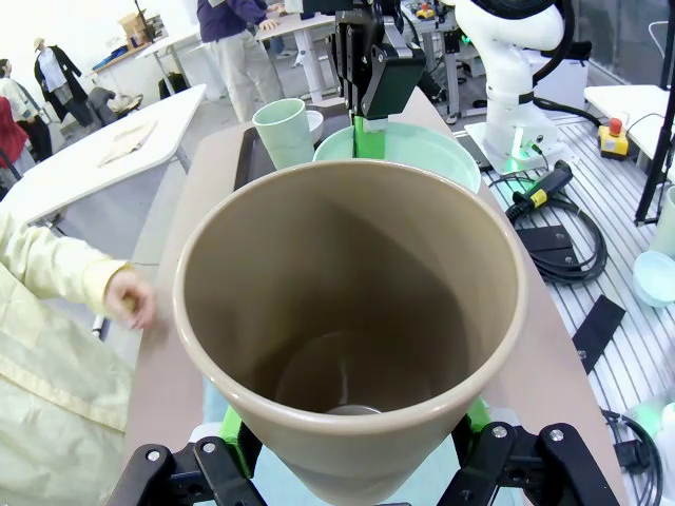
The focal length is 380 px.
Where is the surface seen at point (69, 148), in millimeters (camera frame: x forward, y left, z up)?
(1416, 1235, 514)

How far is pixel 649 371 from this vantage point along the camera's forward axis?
45.3 cm

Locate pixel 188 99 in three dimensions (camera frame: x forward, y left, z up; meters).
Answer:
(1.304, 0.566, 0.610)

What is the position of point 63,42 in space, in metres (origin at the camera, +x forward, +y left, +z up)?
(3.256, 3.313, 2.635)

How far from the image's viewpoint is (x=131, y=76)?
346.1 centimetres

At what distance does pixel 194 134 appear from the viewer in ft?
10.571

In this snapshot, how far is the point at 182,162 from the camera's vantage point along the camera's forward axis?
1.287 m

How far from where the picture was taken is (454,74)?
6.990 ft

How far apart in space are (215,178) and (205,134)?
2.683 metres

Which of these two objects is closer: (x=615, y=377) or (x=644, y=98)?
(x=615, y=377)

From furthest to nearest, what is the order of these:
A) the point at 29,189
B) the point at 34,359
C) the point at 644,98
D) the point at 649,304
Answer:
the point at 29,189 > the point at 644,98 > the point at 649,304 > the point at 34,359

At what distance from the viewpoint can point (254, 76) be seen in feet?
7.761

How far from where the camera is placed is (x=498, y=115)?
2.628ft

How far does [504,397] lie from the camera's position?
37.7cm

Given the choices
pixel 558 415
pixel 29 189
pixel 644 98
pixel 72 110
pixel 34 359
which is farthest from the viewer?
pixel 72 110

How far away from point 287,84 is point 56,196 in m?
2.784

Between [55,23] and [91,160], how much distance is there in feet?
12.984

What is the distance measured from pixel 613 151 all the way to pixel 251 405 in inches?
41.68

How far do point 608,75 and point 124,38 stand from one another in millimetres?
5093

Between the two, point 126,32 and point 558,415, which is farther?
point 126,32

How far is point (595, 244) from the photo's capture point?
25.27 inches

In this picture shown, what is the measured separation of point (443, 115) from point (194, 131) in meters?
2.235

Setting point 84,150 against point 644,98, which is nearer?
point 644,98
